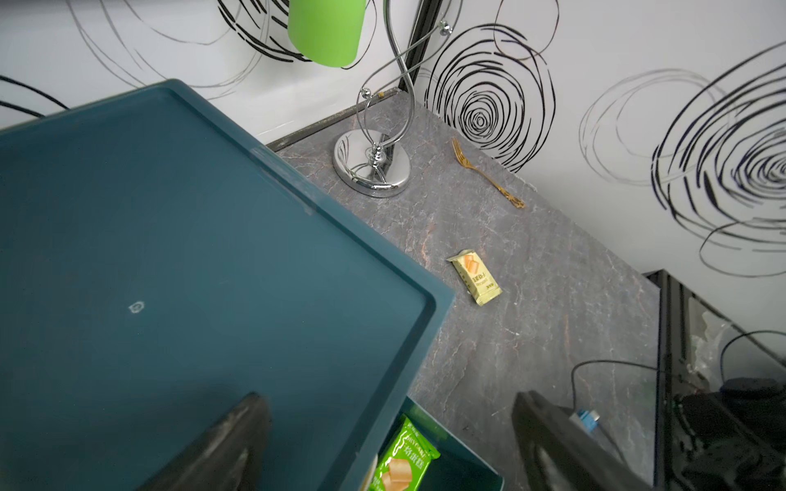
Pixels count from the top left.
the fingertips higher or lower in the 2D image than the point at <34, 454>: higher
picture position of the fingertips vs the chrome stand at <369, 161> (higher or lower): lower
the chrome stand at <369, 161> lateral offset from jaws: 4 cm to the left
